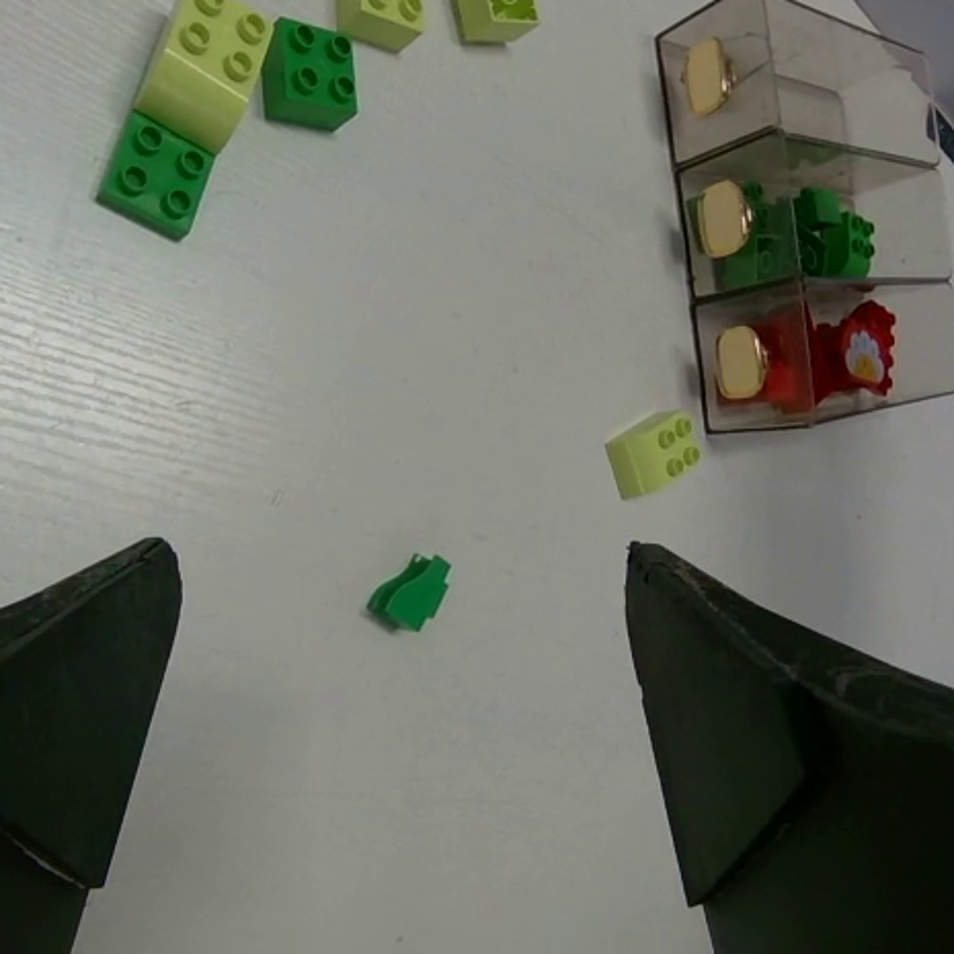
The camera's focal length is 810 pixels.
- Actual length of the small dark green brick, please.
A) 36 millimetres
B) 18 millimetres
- A
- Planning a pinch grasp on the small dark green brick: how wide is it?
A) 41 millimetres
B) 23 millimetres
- B
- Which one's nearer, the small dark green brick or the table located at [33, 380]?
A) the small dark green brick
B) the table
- B
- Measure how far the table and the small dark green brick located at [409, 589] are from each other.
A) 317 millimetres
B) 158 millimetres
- B
